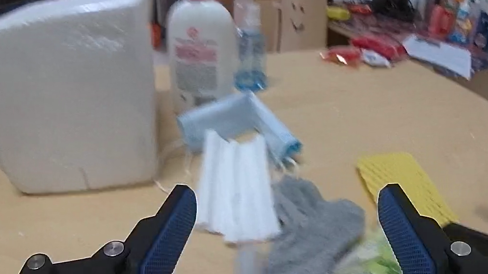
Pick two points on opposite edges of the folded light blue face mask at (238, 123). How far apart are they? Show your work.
True span ≈ 10.9 cm
Edges: (180, 115), (290, 131)
Span in pixels = √((290 - 180)² + (131 - 115)²) = 111 px
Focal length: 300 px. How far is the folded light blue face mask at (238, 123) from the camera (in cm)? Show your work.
Depth = focal length · true span / span in pixels = 300 · 10.9 / 111 = 29.5 cm
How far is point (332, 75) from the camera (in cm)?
52.7
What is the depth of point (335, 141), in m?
0.34
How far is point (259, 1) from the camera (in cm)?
162.8
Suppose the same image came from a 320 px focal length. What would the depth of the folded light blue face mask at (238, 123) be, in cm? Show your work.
Depth = focal length · true span / span in pixels = 320 · 10.9 / 111 = 31.4 cm
